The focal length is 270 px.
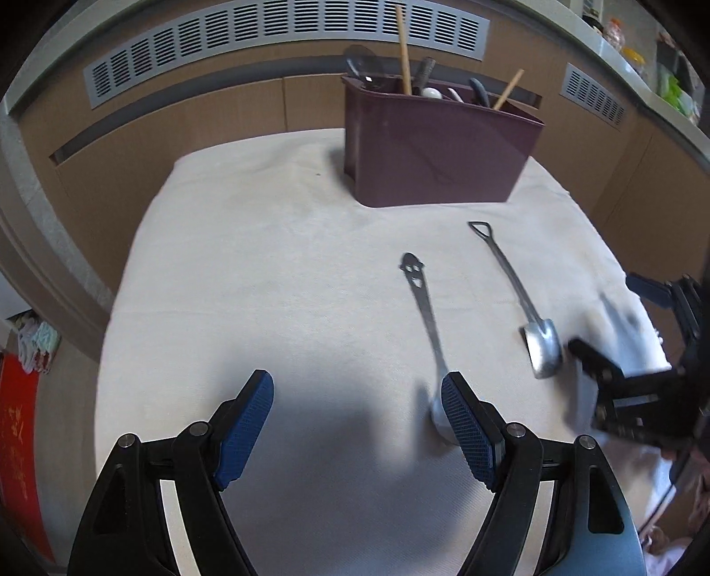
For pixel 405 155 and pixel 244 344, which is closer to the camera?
pixel 244 344

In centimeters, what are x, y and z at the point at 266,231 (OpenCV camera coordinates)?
(-7.2, -5.5, 20.7)

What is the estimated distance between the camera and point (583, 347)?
14.1 centimetres

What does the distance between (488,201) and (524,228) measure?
4.8 centimetres

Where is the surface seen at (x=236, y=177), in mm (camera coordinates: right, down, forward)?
(-130, -132, 256)

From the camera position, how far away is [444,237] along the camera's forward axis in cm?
21.5

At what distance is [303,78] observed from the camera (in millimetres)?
271

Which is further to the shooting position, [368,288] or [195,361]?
[368,288]

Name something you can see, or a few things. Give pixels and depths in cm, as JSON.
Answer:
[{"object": "white cloth", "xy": [266, 288], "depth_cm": 17.7}, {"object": "cut-out face handle", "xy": [427, 319], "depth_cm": 17.0}, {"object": "maroon utensil holder", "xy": [437, 146], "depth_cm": 18.6}, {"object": "shovel-shaped spoon", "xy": [545, 348], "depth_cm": 15.9}]

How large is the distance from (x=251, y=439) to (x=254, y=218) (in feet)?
0.610

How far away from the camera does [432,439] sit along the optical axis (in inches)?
5.04

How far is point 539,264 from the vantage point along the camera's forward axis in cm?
20.6

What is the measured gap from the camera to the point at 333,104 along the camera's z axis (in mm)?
312

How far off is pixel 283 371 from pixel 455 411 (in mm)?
95

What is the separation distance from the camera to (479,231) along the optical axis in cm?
22.3

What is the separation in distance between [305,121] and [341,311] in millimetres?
311

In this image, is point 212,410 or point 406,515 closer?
point 406,515

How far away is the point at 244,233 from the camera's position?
206 millimetres
